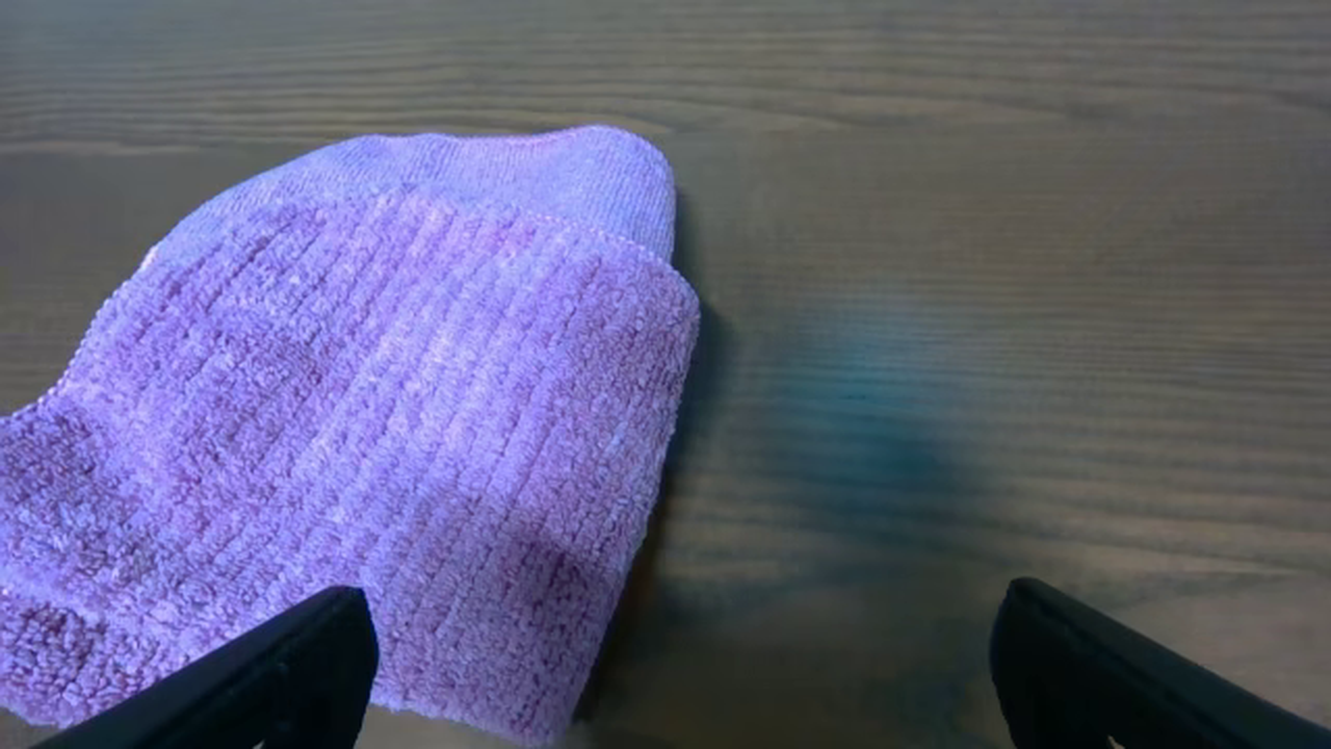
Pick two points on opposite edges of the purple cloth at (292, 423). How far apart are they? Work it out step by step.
Physical size ≈ 15.4 cm
Endpoints: (17, 413), (668, 438)
Size in pixels = √((668 - 17)² + (438 - 413)²) = 651 px
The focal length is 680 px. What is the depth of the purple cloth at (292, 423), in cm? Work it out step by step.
Distance from the camera = focal length · physical size / size in pixels = 680 · 15.4 / 651 = 16.1 cm
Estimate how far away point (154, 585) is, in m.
0.148
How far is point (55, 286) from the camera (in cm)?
26.7
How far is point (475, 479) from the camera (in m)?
0.153
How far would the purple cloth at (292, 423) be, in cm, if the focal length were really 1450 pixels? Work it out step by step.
Distance from the camera = focal length · physical size / size in pixels = 1450 · 15.4 / 651 = 34.3 cm
